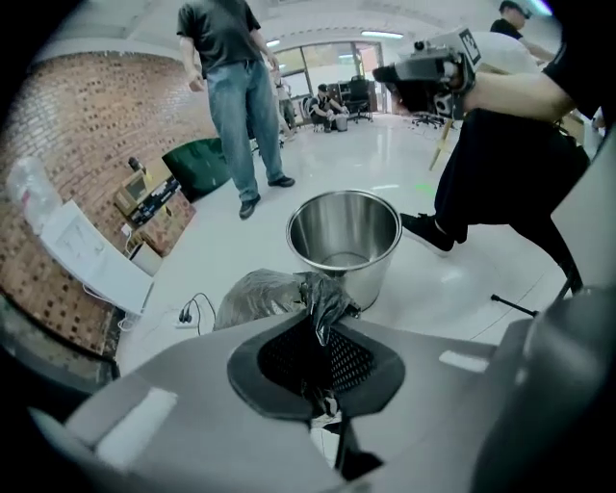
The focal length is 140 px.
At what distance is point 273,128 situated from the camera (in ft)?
2.923

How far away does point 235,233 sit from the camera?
89.0cm

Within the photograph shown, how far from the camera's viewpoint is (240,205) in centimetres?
114.2

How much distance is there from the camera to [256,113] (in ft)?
2.555

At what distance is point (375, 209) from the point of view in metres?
0.345

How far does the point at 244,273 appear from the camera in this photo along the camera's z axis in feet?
2.152

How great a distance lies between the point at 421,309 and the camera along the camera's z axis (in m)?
0.390

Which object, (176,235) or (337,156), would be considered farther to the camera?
(337,156)

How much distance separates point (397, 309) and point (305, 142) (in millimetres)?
2672

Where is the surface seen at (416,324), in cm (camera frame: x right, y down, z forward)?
(33.6, 26.1, 36.7)

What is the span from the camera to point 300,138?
255.6 cm

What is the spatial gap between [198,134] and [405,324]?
3.411m

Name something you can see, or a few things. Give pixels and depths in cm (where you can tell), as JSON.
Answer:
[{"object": "bag", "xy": [318, 298]}, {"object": "wastebasket", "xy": [345, 231], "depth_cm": 43.0}]

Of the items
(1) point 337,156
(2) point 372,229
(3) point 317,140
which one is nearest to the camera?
(2) point 372,229

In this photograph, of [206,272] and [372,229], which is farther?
[206,272]

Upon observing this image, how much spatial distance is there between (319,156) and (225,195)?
1.119 meters

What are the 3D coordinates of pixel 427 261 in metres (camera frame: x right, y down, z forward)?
(0.469, 0.078, 0.489)

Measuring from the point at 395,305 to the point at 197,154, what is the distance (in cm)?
209.6
